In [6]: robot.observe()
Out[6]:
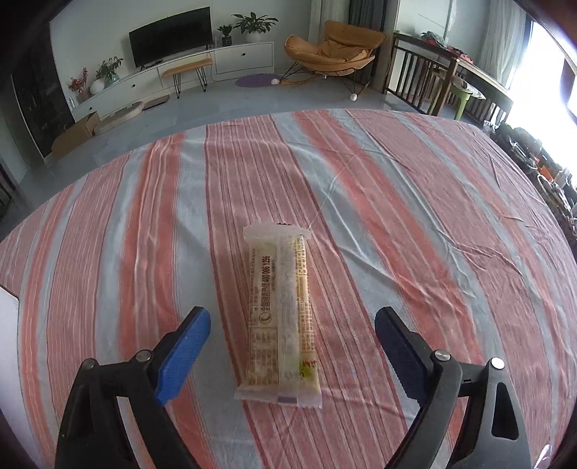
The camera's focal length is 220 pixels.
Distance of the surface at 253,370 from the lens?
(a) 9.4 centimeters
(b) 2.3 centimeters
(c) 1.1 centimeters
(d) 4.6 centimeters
(a) 9.4 centimeters
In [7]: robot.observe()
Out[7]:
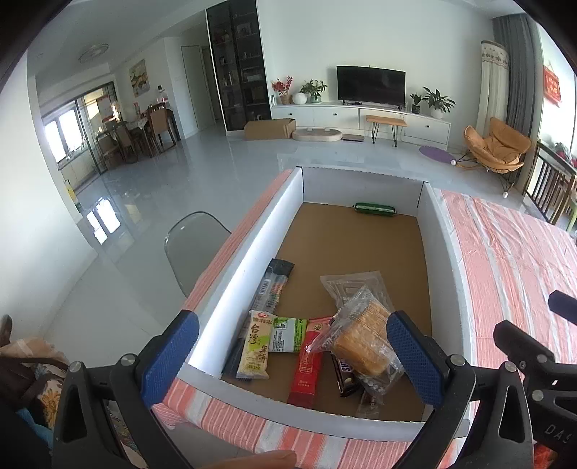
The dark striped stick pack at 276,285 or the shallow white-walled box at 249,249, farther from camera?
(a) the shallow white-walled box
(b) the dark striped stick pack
(b) the dark striped stick pack
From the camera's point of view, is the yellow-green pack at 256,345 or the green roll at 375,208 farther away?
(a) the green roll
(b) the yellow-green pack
(a) the green roll
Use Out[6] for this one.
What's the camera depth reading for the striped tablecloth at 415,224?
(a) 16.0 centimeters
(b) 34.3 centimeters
(a) 16.0 centimeters
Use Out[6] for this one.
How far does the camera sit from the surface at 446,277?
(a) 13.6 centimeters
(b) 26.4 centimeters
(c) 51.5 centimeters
(a) 13.6 centimeters
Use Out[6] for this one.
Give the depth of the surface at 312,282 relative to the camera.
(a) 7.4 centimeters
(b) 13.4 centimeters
(b) 13.4 centimeters
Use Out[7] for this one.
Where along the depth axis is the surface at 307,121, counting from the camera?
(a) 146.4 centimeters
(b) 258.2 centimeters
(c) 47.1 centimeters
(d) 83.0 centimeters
(b) 258.2 centimeters
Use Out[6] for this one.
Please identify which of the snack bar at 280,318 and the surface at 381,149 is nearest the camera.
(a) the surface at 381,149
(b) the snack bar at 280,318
(b) the snack bar at 280,318
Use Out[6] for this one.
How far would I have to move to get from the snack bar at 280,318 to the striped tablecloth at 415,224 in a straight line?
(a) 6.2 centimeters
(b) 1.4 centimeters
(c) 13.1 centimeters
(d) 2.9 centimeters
(c) 13.1 centimeters
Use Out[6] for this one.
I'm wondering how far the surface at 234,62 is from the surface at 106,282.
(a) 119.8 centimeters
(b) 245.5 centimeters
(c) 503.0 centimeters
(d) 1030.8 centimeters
(b) 245.5 centimeters
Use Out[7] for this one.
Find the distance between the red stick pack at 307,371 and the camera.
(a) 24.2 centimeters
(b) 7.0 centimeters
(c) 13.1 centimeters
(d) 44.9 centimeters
(a) 24.2 centimeters
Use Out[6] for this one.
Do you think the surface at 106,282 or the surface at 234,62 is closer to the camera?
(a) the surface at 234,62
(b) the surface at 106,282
(b) the surface at 106,282
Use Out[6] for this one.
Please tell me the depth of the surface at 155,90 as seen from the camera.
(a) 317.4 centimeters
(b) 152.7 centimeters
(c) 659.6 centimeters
(b) 152.7 centimeters
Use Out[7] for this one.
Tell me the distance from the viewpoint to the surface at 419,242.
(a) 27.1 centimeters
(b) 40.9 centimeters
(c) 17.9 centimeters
(b) 40.9 centimeters
